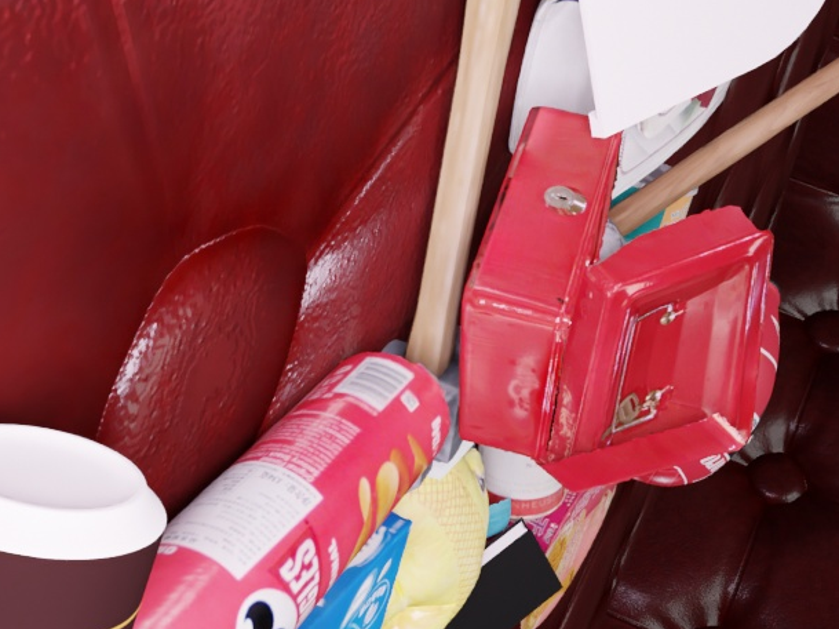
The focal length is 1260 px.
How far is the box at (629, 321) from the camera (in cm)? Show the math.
Edge pixels: (579, 114), (579, 491)
Actual size ≈ 20.1 cm
Size in pixels = 491 - 114 = 377 px
Depth = focal length * actual size / size in pixels = 1260 * 20.1 / 377 = 67.2 cm
